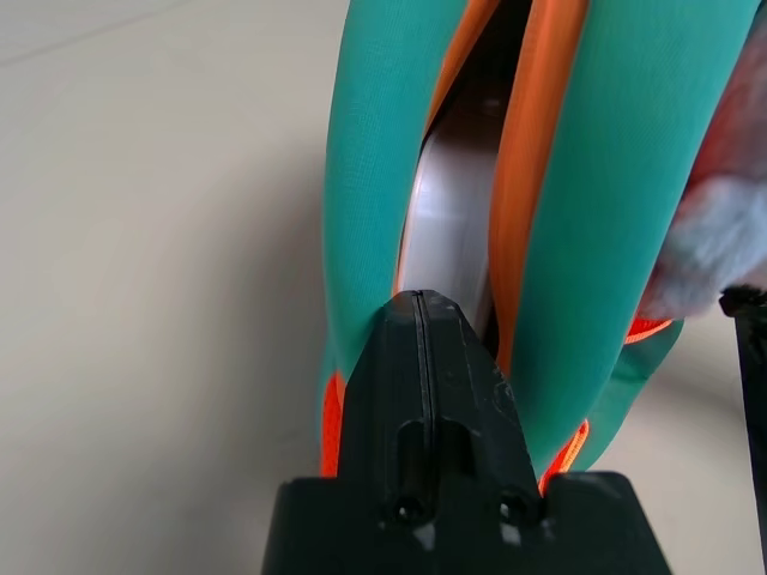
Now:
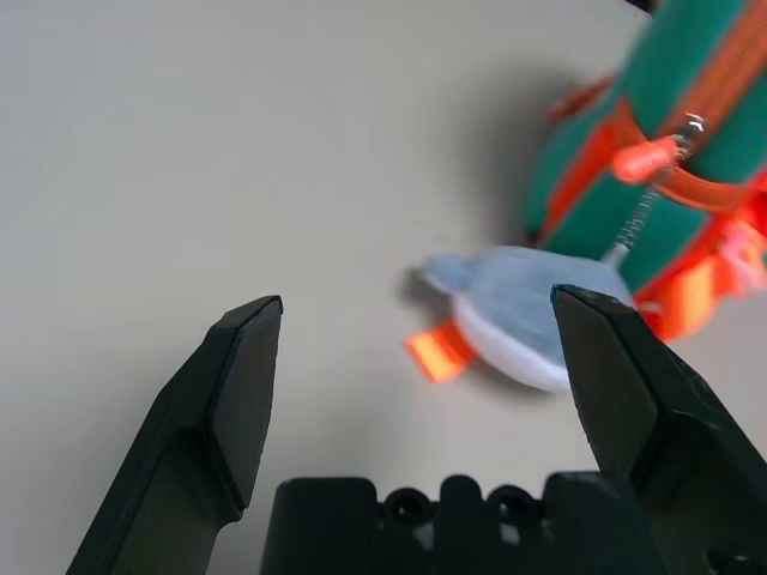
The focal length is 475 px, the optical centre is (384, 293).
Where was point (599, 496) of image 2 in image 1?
on the gripper
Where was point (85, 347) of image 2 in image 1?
out of view
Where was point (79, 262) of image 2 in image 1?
out of view
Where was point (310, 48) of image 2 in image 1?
out of view
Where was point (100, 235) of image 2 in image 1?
out of view
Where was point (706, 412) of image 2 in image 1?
on the gripper
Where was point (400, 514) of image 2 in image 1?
on the gripper
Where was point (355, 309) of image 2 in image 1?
out of view
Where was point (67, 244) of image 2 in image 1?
out of view
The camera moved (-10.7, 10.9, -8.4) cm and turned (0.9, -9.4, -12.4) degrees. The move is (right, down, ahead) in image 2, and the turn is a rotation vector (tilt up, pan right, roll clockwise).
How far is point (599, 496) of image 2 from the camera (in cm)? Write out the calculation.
Same point in image 1: it moves with the camera, so can't triangulate
Estimated depth: about 6.6 cm
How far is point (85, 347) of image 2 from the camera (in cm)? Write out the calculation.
Same point in image 1: out of view, so can't triangulate
Estimated depth: about 18.1 cm
